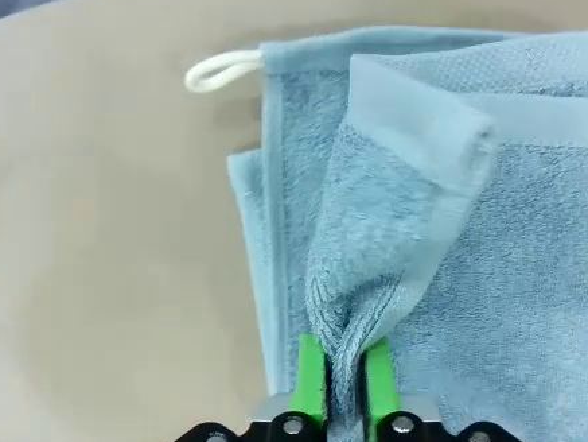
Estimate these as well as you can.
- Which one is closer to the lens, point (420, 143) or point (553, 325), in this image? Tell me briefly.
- Point (420, 143) is nearer the lens.
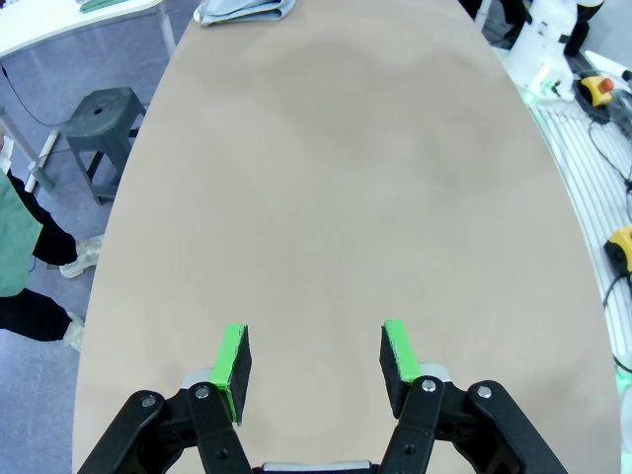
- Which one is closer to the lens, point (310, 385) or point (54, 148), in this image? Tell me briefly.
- Point (310, 385) is nearer the lens.
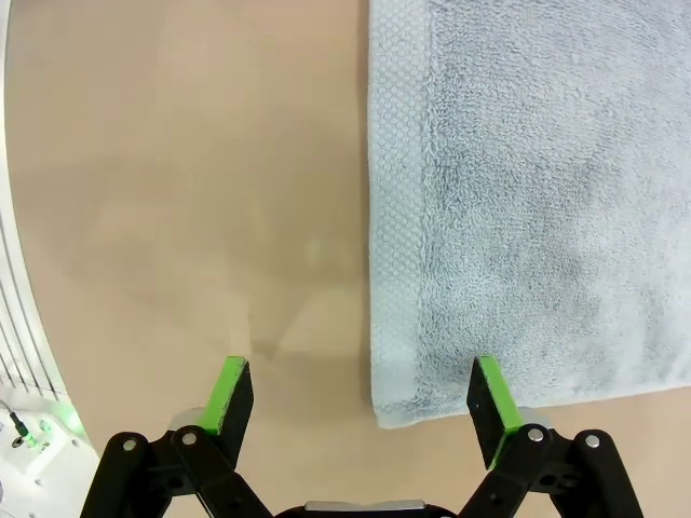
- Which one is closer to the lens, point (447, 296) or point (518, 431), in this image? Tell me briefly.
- Point (518, 431) is nearer the lens.
